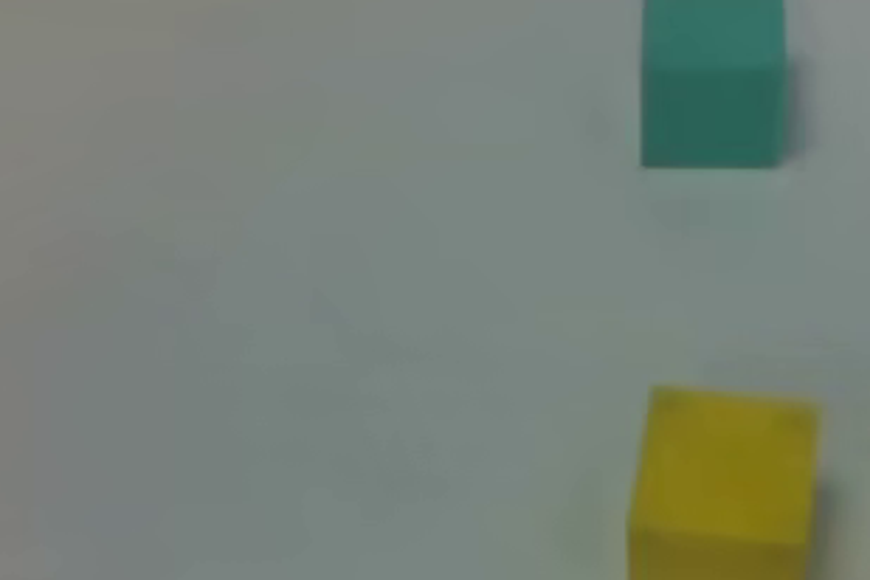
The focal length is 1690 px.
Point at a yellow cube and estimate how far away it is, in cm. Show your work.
Location: (725, 485)
Opposite edges: (634, 498), (813, 518)
Span in pixels = √((813 - 634)² + (518 - 498)²) = 180 px
Real span ≈ 3.9 cm
Depth = focal length × real span / span in pixels = 1690 × 3.9 / 180 = 36.6 cm
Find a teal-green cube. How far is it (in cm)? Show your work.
Location: (713, 23)
Opposite edges: (643, 68), (786, 68)
Span in pixels = 786 - 643 = 143 px
Real span ≈ 3.9 cm
Depth = focal length × real span / span in pixels = 1690 × 3.9 / 143 = 46.1 cm
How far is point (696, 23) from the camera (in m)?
0.47
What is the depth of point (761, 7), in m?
0.47
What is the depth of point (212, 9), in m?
0.55
